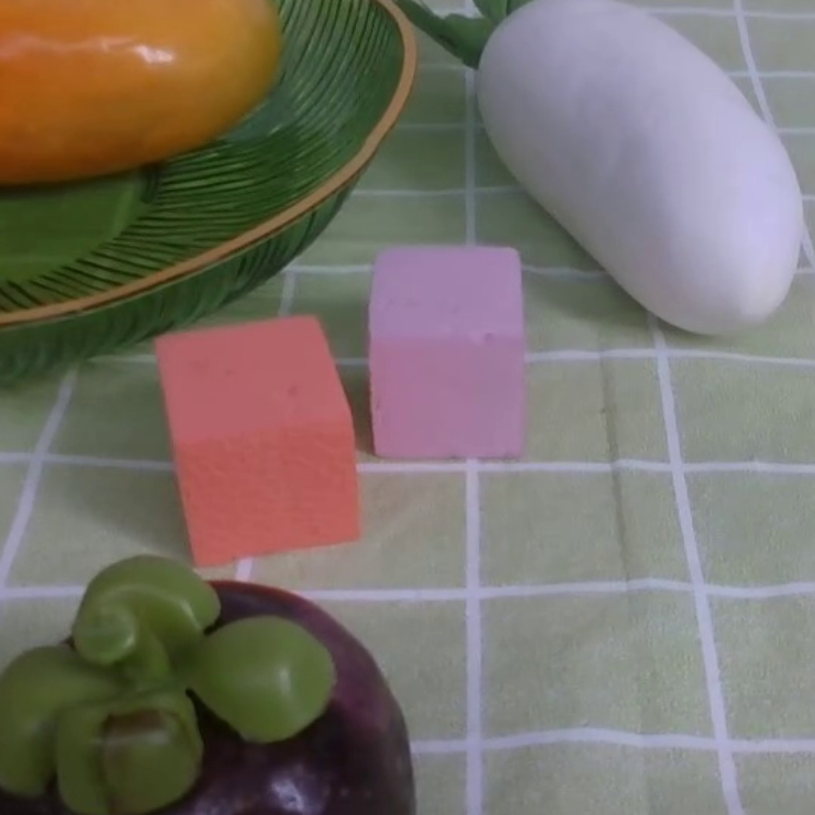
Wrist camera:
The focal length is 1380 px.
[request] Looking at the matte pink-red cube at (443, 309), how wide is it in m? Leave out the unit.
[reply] 0.033
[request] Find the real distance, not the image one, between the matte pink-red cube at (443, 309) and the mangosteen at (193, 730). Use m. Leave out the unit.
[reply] 0.132
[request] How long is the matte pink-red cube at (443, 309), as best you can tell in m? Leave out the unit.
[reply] 0.047
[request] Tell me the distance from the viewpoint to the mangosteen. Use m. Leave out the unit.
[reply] 0.190
